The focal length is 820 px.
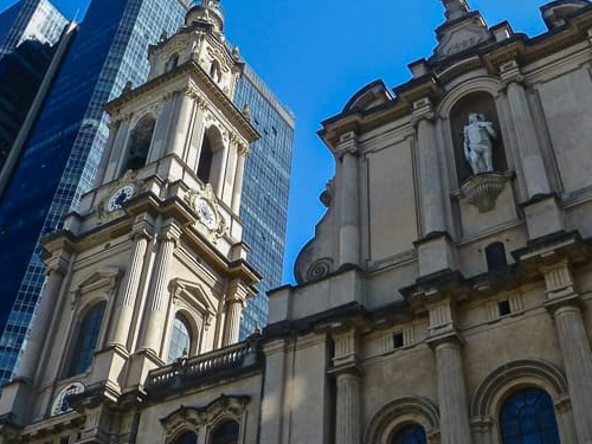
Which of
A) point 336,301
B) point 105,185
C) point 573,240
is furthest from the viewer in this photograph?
point 105,185

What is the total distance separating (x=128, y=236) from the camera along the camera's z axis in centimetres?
3126

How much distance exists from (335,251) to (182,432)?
6.73 metres

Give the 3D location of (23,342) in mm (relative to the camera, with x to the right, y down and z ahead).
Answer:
(-21684, 9590, 65352)

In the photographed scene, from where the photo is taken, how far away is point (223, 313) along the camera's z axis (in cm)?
3291

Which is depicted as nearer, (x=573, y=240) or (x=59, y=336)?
(x=573, y=240)

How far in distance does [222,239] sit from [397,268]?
13383mm

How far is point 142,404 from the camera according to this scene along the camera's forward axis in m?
24.7

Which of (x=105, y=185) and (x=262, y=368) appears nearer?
(x=262, y=368)

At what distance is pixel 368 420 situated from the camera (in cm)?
1959

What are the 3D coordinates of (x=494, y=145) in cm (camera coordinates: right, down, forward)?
(587, -228, 2400)

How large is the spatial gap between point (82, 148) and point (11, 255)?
12.3 meters

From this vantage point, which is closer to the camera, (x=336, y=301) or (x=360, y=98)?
(x=336, y=301)

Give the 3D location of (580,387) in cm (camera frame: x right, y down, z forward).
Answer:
(576, 335, 1647)

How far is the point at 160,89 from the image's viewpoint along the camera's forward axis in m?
37.6

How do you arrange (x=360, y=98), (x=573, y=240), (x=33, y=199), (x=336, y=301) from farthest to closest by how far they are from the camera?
(x=33, y=199) > (x=360, y=98) > (x=336, y=301) > (x=573, y=240)

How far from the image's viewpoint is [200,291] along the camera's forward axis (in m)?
31.6

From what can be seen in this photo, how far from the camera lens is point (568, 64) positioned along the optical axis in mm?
23747

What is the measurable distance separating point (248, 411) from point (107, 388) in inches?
212

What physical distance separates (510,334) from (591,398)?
297 cm

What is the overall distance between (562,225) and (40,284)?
57068 mm

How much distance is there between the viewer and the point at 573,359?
55.7ft

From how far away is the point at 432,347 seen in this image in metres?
19.5
